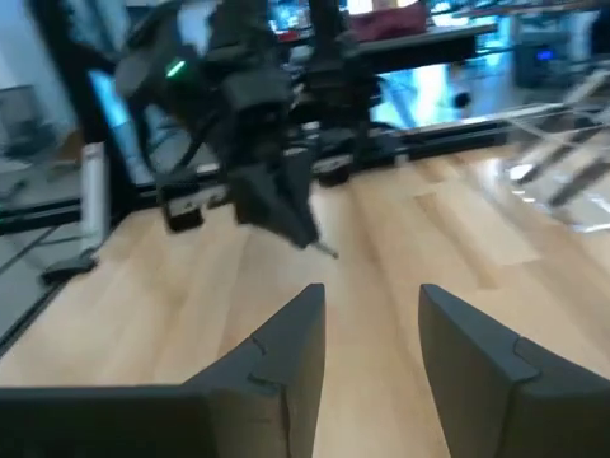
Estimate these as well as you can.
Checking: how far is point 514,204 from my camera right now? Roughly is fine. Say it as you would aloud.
Forty-three centimetres
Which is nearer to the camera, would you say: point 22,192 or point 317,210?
Point 317,210
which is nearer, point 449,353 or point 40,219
Point 449,353
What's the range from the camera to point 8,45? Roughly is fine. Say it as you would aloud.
Four hundred four centimetres
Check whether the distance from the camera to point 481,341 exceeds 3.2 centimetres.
Yes
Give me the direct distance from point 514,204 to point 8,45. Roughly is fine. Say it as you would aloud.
Four hundred ninety-seven centimetres
